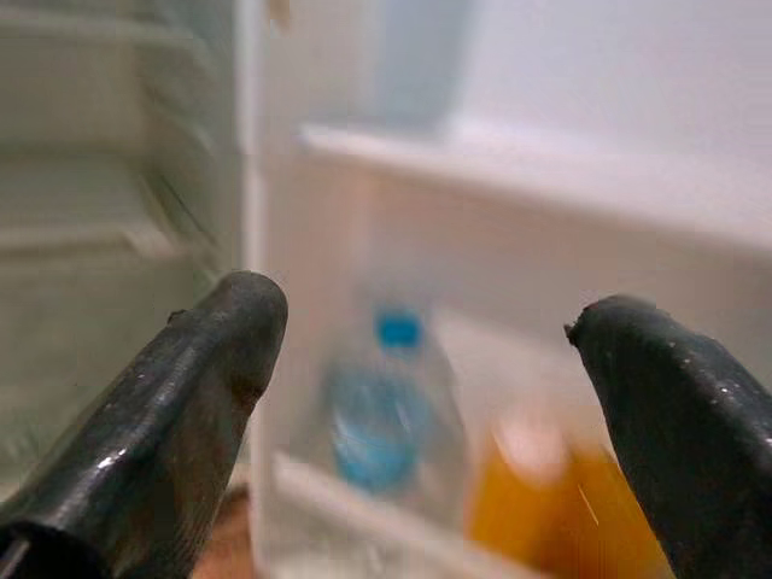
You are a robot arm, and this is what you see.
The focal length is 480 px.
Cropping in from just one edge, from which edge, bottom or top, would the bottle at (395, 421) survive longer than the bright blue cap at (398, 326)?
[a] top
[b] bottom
a
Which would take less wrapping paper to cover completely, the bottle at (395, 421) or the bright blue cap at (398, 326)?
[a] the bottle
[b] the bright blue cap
b
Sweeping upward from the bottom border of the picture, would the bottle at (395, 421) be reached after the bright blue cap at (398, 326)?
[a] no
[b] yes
a
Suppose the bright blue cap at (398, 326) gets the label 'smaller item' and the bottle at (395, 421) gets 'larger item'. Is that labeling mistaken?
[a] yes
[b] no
b
